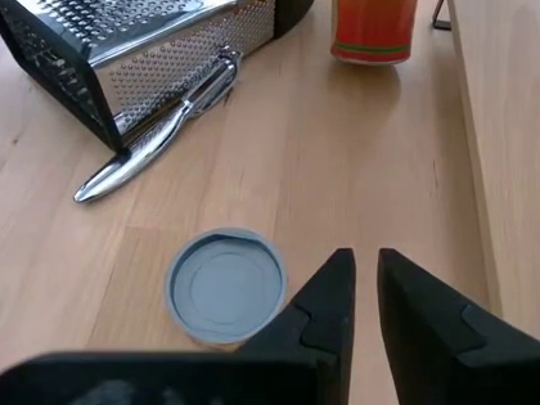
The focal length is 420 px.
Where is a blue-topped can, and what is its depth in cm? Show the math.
Position in the image: (225, 287)
Edges: (179, 323), (273, 248)
Size in pixels = √((273 − 179)² + (323 − 248)²) = 120 px
True size ≈ 6.2 cm
Depth = focal length × true size / size in pixels = 420 × 6.2 / 120 = 21.7 cm
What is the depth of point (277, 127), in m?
0.32
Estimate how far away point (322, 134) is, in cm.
32.5
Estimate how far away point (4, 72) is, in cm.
32.5
